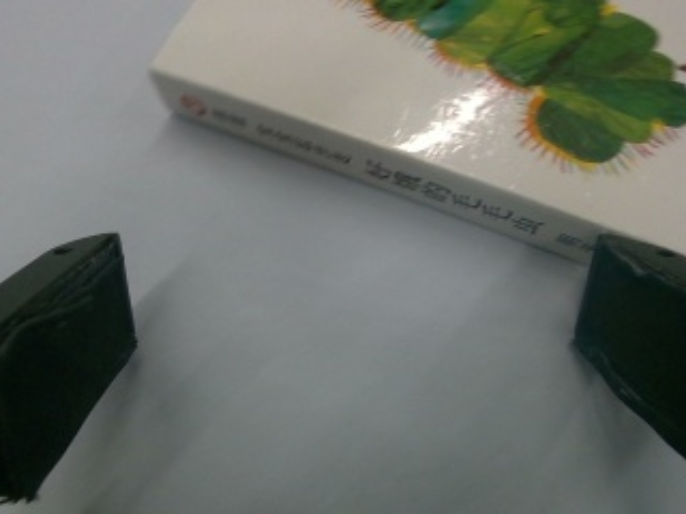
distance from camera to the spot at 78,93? 12.0 cm
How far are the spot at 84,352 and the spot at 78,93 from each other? 8.2 cm
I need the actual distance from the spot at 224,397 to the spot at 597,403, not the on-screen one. 7.5 cm
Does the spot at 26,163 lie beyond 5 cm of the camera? yes
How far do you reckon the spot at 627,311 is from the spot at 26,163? 13.4 cm
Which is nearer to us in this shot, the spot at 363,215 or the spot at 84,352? the spot at 84,352
